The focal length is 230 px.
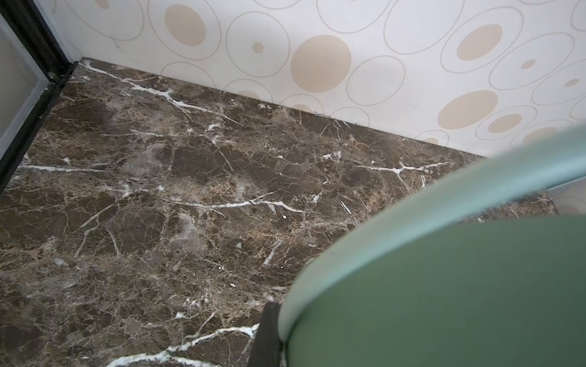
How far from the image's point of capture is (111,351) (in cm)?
24.9

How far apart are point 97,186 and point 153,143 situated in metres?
0.09

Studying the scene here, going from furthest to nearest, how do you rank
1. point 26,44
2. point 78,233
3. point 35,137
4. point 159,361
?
point 26,44 → point 35,137 → point 78,233 → point 159,361

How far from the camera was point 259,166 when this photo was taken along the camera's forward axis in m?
0.40

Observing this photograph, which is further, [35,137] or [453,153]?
[453,153]

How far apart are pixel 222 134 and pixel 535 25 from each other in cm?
50.3

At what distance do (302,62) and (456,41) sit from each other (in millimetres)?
243

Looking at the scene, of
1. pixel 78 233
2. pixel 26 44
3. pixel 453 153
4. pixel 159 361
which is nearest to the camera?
pixel 159 361

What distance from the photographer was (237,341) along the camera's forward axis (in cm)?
29.0

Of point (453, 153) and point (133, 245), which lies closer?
point (133, 245)

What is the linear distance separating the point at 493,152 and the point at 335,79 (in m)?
0.49

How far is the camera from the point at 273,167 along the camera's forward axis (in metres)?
0.41

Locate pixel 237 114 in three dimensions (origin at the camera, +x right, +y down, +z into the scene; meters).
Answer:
(-0.103, -0.120, 0.429)

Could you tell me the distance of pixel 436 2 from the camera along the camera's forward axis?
1.079 feet

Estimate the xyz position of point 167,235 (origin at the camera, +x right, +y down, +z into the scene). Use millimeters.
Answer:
(-172, 66, 313)

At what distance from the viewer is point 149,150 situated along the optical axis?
13.81 inches

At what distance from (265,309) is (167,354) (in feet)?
0.86

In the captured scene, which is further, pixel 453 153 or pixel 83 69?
pixel 453 153

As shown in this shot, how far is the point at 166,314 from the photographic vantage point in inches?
10.93

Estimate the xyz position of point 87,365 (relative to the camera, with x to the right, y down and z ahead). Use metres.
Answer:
(-0.217, 0.180, 0.239)

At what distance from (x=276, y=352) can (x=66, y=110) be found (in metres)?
0.45

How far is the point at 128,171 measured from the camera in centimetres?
32.9

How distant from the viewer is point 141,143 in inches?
13.79
